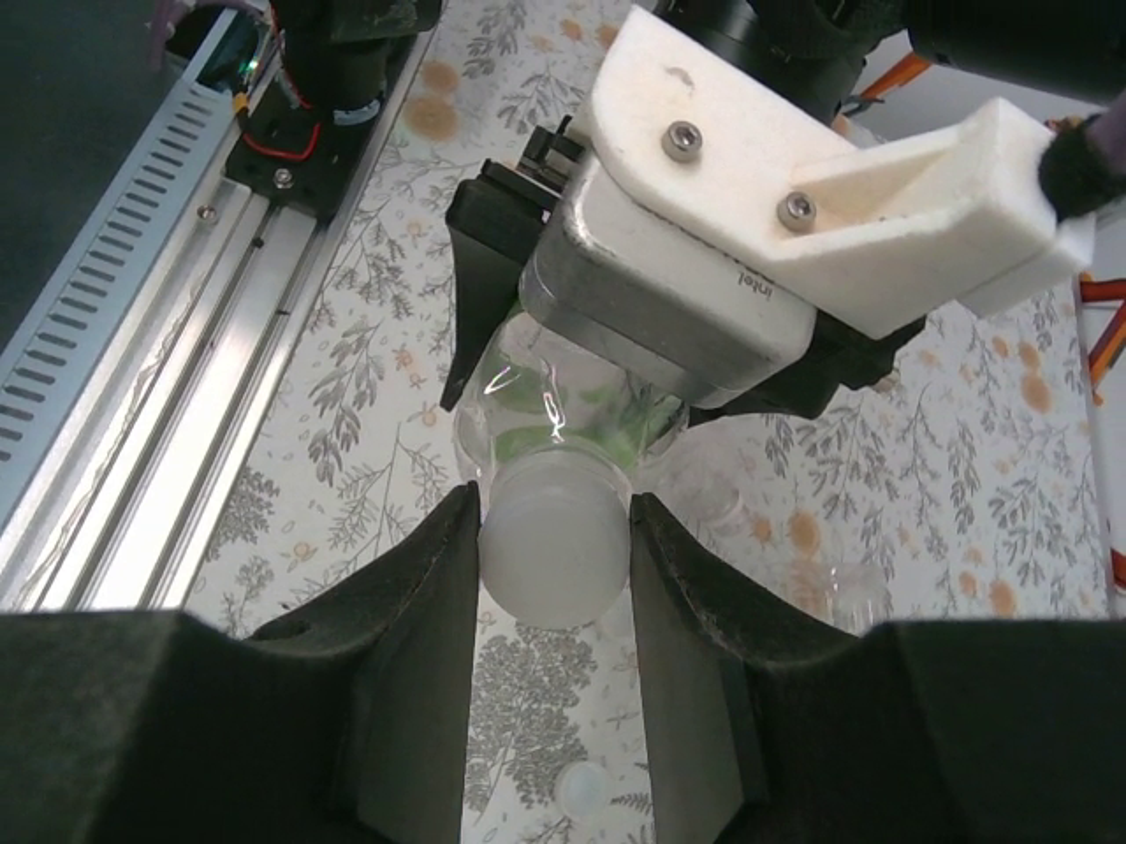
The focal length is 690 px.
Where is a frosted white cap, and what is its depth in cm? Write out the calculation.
Pixel: (553, 544)
Opposite edges: (554, 449), (554, 628)
Span in the image = 628 - 449 = 179 px
Actual span ≈ 3.7 cm
Depth = focal length · actual span / span in the image = 690 · 3.7 / 179 = 14.3 cm
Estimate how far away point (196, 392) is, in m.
0.386
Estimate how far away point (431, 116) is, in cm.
50.6
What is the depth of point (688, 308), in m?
0.098
